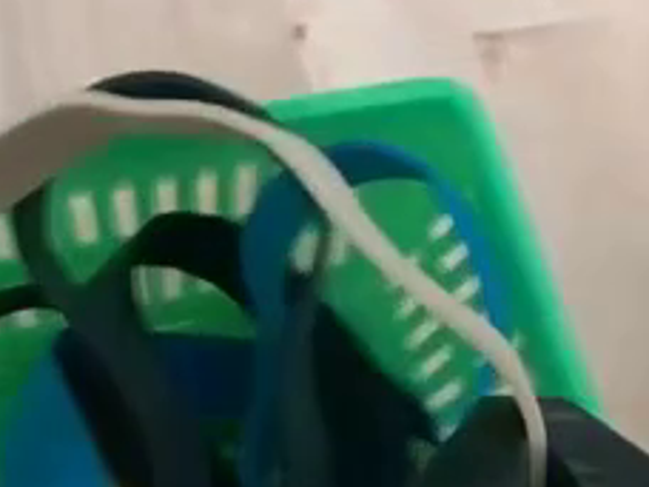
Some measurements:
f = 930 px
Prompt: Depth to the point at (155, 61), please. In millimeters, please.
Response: around 224 mm

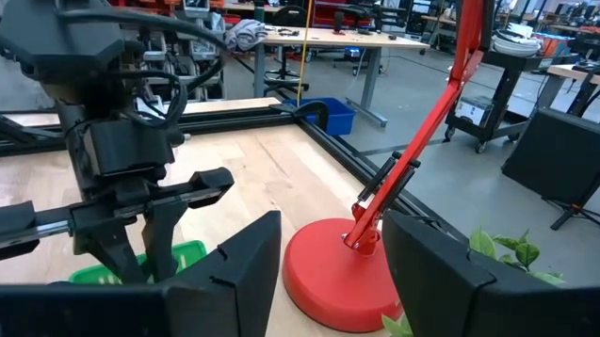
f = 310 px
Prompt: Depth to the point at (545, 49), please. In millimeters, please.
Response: around 2355 mm

